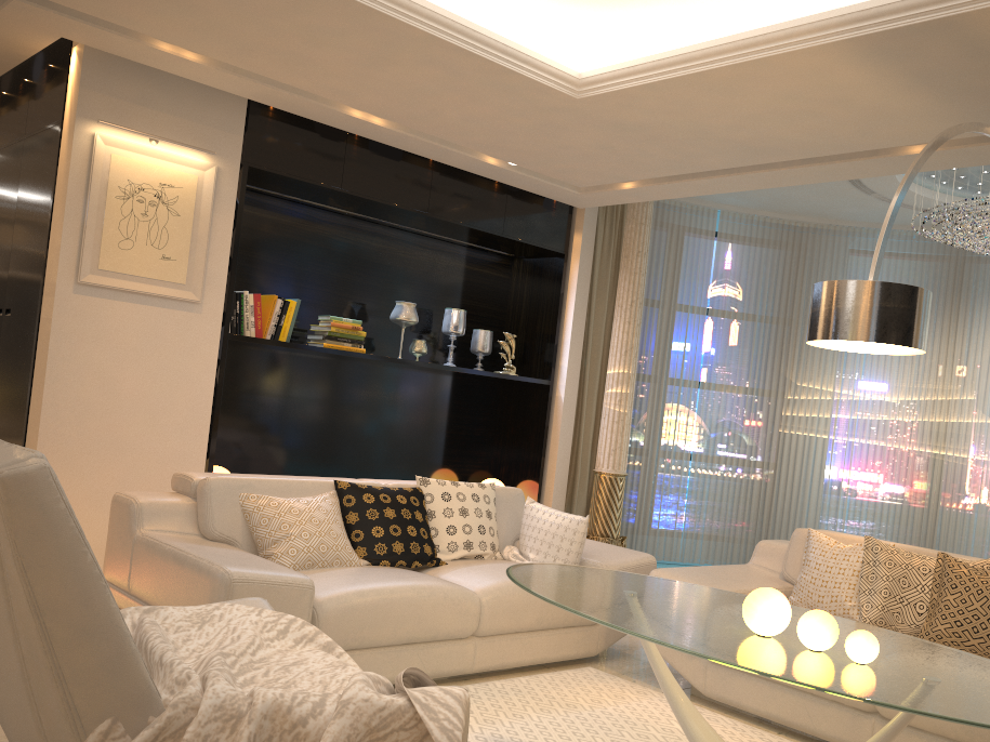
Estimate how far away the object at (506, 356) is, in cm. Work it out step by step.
Opposite edges: (508, 332), (507, 374)
Physical span ≈ 29.7 cm
Span in the image = √((508 - 507)² + (374 - 332)²) = 42 px
Focal length ≈ 960 px
Distance = focal length × physical span / span in the image = 960 × 29.7 / 42 = 678.9 cm
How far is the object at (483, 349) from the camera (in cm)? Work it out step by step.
Opposite edges: (483, 329), (478, 369)
Physical span ≈ 29.3 cm
Span in the image = √((483 - 478)² + (369 - 329)²) = 40 px
Distance = focal length × physical span / span in the image = 960 × 29.3 / 40 = 703.2 cm
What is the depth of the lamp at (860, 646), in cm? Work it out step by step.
Opposite edges: (862, 629), (862, 664)
Physical span ≈ 9.7 cm
Span in the image = 664 - 629 = 35 px
Distance = focal length × physical span / span in the image = 960 × 9.7 / 35 = 266.1 cm
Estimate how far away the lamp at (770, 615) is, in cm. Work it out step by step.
Opposite edges: (741, 612), (791, 612)
Physical span ≈ 14.9 cm
Span in the image = 791 - 741 = 50 px
Distance = focal length × physical span / span in the image = 960 × 14.9 / 50 = 286.1 cm
